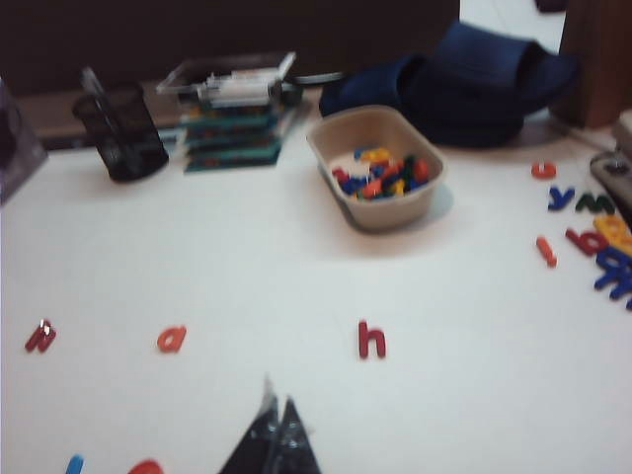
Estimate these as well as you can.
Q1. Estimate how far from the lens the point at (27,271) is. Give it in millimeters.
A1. ~501 mm

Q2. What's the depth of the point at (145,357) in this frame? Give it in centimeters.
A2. ~38.1 cm

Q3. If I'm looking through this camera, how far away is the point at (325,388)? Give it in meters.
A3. ~0.332 m

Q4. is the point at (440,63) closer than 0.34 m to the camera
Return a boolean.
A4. False

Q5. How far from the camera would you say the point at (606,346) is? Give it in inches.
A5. ~12.6 in

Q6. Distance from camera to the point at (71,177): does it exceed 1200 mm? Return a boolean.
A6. False

